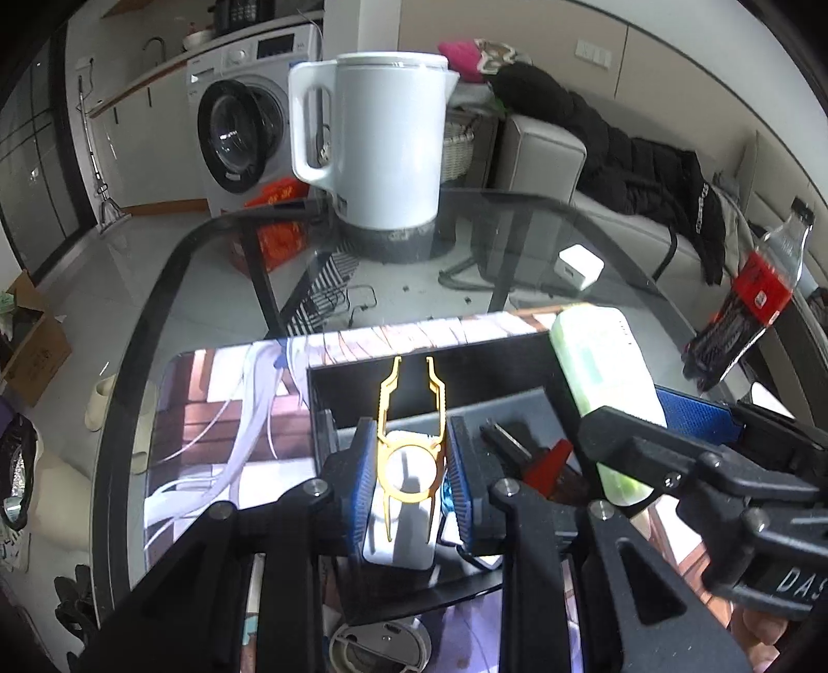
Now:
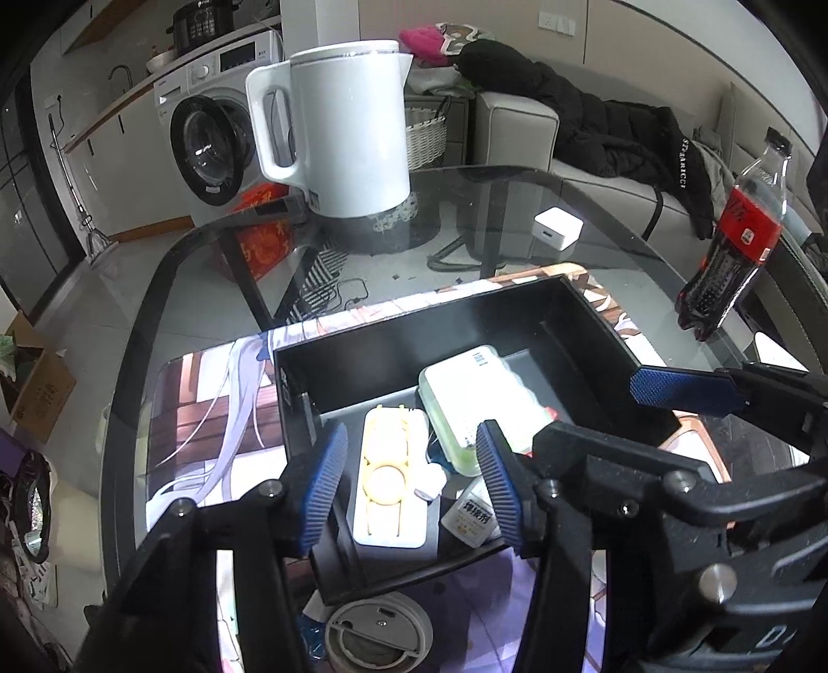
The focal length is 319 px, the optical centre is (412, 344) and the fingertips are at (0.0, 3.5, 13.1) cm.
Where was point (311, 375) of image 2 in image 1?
[336, 393]
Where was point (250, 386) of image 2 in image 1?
[265, 393]
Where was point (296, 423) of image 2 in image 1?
[320, 437]
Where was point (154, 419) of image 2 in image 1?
[160, 412]
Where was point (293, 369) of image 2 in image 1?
[322, 387]
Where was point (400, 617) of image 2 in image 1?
[404, 633]
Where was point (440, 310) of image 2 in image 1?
[472, 348]
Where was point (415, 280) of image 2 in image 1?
[425, 295]
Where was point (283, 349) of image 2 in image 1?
[318, 368]
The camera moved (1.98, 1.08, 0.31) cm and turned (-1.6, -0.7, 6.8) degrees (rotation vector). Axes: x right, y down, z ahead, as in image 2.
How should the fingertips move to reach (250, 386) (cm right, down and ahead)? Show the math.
Same point in image 1: (265, 393)
Lens distortion: too large to triangulate
Depth by eye ~ 21.7 cm
Right of the camera ~ -12.2 cm
Down from the camera ~ 3.2 cm
Offset = (right, down, depth) - fingertips = (-12.2, 3.2, 21.7) - (0.0, 3.5, 13.1) = (-12.2, -0.3, 8.6) cm
If I closed now, would that point be between the fingertips? no
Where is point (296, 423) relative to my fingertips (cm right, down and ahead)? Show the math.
Same point in image 1: (320, 437)
Lens distortion: too large to triangulate
Depth by eye ~ 14.0 cm
Right of the camera ~ -5.5 cm
Down from the camera ~ 3.7 cm
Offset = (right, down, depth) - fingertips = (-5.5, 3.7, 14.0) - (0.0, 3.5, 13.1) = (-5.5, 0.2, 0.9) cm
If I closed now, would that point be between the fingertips? no
